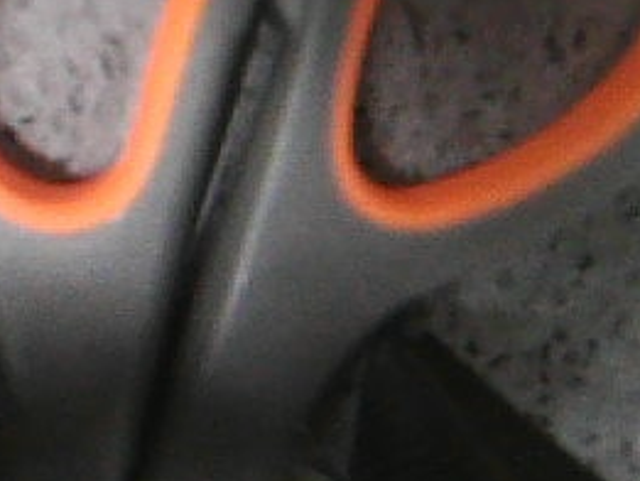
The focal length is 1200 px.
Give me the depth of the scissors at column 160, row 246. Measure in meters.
0.114 meters

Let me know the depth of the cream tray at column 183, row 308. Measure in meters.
I can't spot any cream tray.

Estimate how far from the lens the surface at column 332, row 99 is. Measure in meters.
0.114 meters

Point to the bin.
No bin in view, so I can't say.

